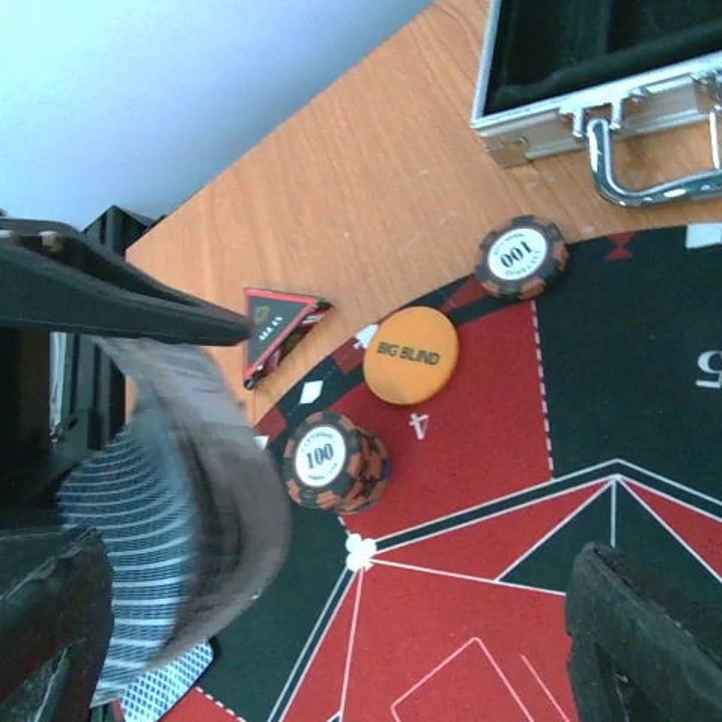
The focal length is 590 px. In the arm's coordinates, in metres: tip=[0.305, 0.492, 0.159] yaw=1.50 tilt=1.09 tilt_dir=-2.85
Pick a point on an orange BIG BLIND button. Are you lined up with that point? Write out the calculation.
Orange BIG BLIND button: pixel (412, 352)
Spot straight below the gripper: (584, 619)
Gap right in the image ≈ -0.053 m
Gap up in the image ≈ 0.118 m
Image right, in the arm's axes = (cos(yaw), sin(yaw)) = (cos(1.50), sin(1.50)) = (0.071, 0.997)
Image up, in the arm's axes = (-sin(yaw), cos(yaw)) = (-0.997, 0.071)
Move = gap right × image right + gap up × image up = -0.053 × (0.071, 0.997) + 0.118 × (-0.997, 0.071) = (-0.121, -0.044) m
Goal = tip + move = (0.305, 0.492) + (-0.121, -0.044) = (0.184, 0.448) m
Length of the move = √((-0.121)² + (-0.044)²) = 0.129 m
Lined up (within 0.02 m)? 0.129 ≥ 0.02, so no
